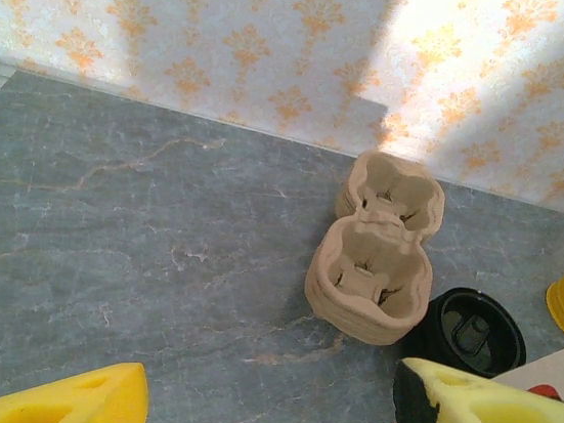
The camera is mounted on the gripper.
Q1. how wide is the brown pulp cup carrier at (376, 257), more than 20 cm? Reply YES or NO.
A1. NO

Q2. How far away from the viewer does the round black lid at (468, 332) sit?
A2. ~38.1 cm

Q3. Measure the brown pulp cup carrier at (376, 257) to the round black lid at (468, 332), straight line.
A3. ~11.0 cm

